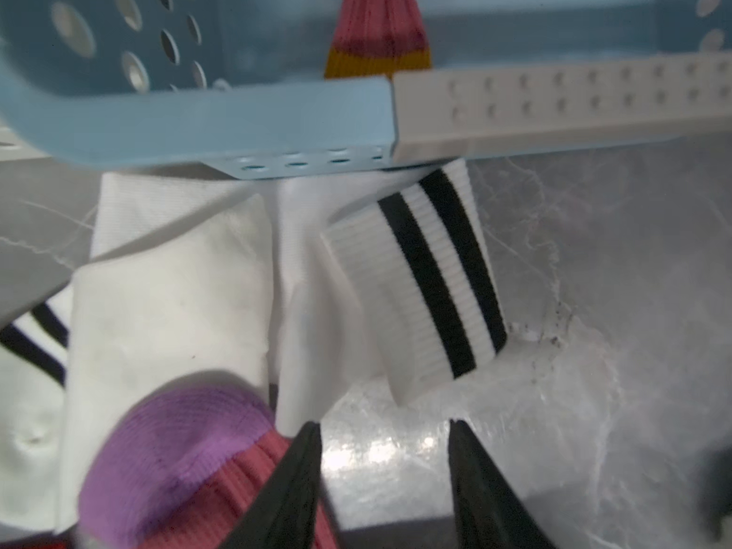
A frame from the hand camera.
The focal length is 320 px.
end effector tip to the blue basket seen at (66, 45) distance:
11.1cm
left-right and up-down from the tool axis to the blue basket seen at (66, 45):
left by 5.8cm and up by 9.4cm
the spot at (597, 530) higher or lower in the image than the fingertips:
lower
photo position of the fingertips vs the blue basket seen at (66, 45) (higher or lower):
lower
